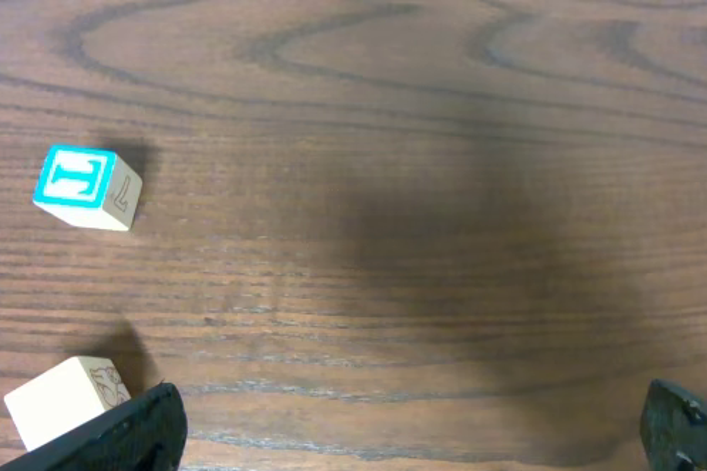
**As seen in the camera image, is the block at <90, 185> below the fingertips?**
no

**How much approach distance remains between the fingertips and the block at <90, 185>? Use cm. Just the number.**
13.2

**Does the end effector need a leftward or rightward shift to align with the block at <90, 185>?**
left

